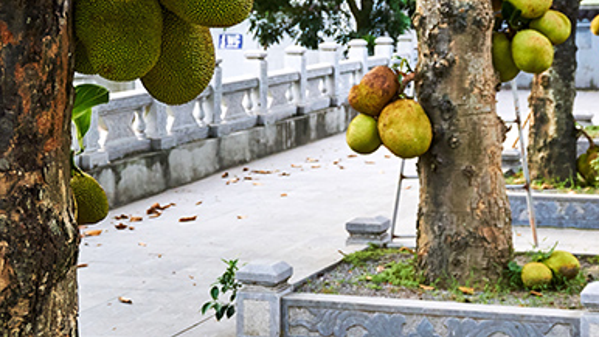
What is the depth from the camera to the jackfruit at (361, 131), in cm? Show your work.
Edges: (363, 113), (363, 154)
Real size parallel to the image plane ≈ 20.2 cm
Size in pixels = 154 - 113 = 41 px
Focal length ≈ 1080 px
Distance = focal length × real size / size in pixels = 1080 × 20.2 / 41 = 532.1 cm
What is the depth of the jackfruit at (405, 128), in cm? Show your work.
Edges: (404, 98), (404, 158)
Real size parallel to the image plane ≈ 29.1 cm
Size in pixels = 158 - 98 = 60 px
Distance = focal length × real size / size in pixels = 1080 × 29.1 / 60 = 523.8 cm
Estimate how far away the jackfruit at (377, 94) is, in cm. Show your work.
Edges: (392, 69), (355, 110)
Real size parallel to the image plane ≈ 27.1 cm
Size in pixels = √((392 - 355)² + (110 - 69)²) = 55 px
Distance = focal length × real size / size in pixels = 1080 × 27.1 / 55 = 532.1 cm
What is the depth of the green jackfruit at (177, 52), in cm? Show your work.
Edges: (195, 24), (168, 105)
Real size parallel to the image plane ≈ 10.1 cm
Size in pixels = √((195 - 168)² + (105 - 24)²) = 85 px
Distance = focal length × real size / size in pixels = 1080 × 10.1 / 85 = 128.3 cm
